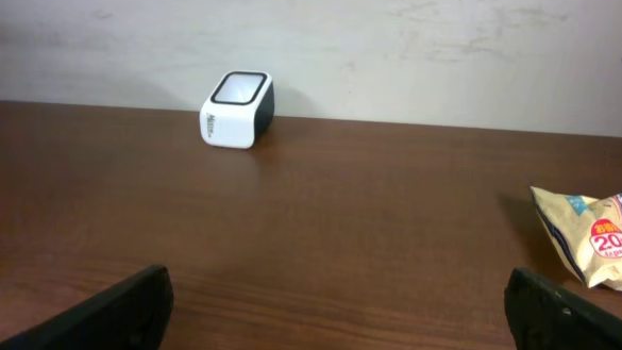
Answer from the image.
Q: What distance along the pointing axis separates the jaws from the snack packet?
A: 0.169 m
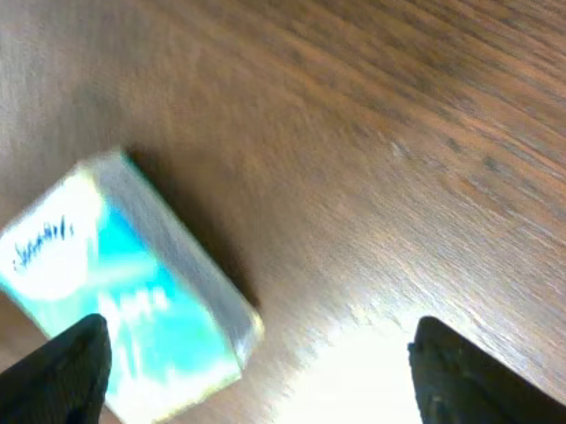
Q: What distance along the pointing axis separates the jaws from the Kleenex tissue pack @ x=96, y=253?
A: 0.030 m
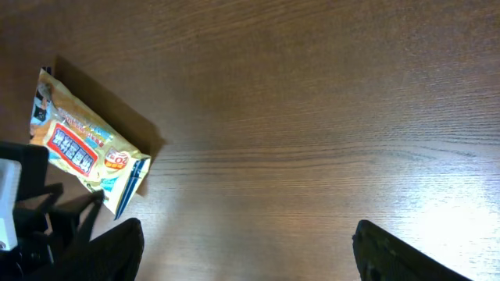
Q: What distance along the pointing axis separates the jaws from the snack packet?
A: 0.238 m
